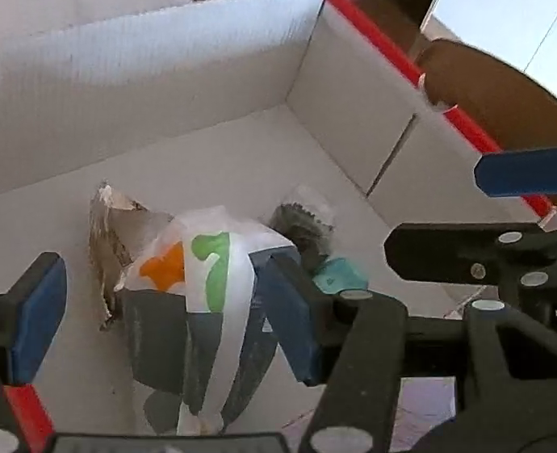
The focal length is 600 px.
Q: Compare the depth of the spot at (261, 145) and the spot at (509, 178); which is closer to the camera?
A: The spot at (509, 178).
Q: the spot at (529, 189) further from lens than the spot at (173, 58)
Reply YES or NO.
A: NO.
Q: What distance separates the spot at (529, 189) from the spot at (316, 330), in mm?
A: 165 mm.
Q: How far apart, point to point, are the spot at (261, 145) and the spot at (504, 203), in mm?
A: 178 mm.
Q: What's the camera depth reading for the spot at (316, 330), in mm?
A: 110 mm.
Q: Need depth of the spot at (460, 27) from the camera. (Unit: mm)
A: 1953 mm.
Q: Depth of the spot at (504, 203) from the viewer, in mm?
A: 337 mm.
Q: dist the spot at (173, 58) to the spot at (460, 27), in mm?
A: 1845 mm.
